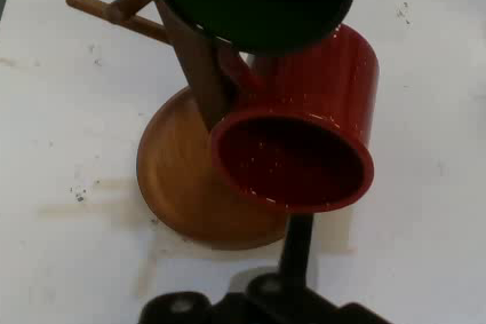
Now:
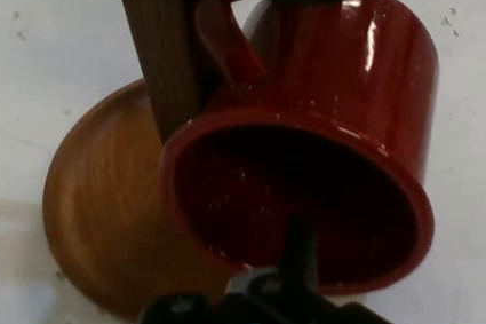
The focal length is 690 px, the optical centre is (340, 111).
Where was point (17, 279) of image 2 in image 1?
[128, 228]
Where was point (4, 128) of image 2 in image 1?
[99, 131]
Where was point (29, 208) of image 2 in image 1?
[127, 182]
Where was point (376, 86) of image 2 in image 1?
[333, 85]
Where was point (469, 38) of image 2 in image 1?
[417, 24]
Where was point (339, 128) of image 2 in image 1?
[309, 114]
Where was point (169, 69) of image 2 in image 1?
[208, 87]
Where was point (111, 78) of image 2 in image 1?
[165, 86]
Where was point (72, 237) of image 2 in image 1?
[159, 197]
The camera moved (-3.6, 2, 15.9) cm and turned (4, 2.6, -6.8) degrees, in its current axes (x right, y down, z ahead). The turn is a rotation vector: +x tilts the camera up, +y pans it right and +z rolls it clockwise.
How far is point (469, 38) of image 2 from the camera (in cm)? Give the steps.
Match in image 1: (417, 24)
Lens distortion: small
Corrected for the turn = (417, 24) rotated by (-4, -2.6, 6.8) degrees = (392, 81)
Parallax in x = 392 − 469 = -77 px
Pixels from centre = 392 − 340 = 52 px
Depth = (focal length × move right − pixels from centre × move ahead) / parallax = (690 × (-3.6) − 52 × 15.9) / (-77) = (-2484 − 826.8) / (-77) = -3310.8 / (-77) = 43.0 cm
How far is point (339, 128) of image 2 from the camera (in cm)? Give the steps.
Match in image 1: (309, 114)
Lens distortion: small
Corrected for the turn = (309, 114) rotated by (-4, -2.6, 6.8) degrees = (274, 157)
Parallax in x = 274 − 339 = -65 px
Pixels from centre = 274 − 340 = -66 px
Depth = (focal length × move right − pixels from centre × move ahead) / parallax = (690 × (-3.6) − (-66) × 15.9) / (-65) = (-2484 − (-1049.4)) / (-65) = -1434.6 / (-65) = 22.1 cm
